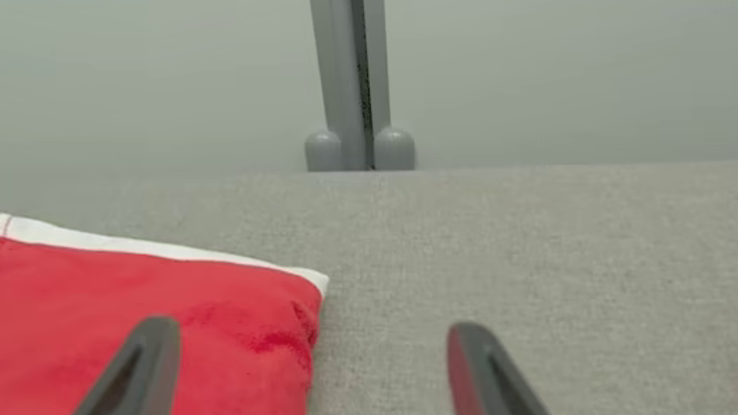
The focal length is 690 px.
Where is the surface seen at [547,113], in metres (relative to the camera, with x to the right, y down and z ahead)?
(0.164, -0.085, 0.662)

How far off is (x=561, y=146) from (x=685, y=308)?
41.8 cm

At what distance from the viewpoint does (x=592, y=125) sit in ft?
2.177

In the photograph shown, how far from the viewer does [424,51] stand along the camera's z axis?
25.27 inches

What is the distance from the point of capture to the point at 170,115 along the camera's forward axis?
27.79 inches

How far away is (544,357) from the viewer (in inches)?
10.08

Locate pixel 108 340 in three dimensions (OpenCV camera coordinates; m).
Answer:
(-0.085, 0.042, 0.215)

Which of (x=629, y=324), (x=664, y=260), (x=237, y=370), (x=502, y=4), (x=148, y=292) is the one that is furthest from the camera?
(x=502, y=4)

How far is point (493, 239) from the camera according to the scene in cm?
32.8

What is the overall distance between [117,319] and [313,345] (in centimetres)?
7.1

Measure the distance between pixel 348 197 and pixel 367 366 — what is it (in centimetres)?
13.9

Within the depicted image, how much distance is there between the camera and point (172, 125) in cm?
71.3

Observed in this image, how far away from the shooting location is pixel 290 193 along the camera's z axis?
389 mm

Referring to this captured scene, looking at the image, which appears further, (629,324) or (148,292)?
(629,324)

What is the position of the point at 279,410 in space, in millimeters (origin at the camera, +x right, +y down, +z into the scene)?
(-28, 64, 210)

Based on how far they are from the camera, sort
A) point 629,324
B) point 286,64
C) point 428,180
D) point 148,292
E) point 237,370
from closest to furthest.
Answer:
point 237,370
point 148,292
point 629,324
point 428,180
point 286,64

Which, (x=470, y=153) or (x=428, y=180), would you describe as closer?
(x=428, y=180)

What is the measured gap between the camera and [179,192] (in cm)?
40.4

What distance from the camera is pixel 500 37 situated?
62.8 cm

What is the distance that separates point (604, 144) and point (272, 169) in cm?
32.8

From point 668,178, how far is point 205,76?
45.3 cm

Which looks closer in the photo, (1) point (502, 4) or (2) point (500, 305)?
(2) point (500, 305)
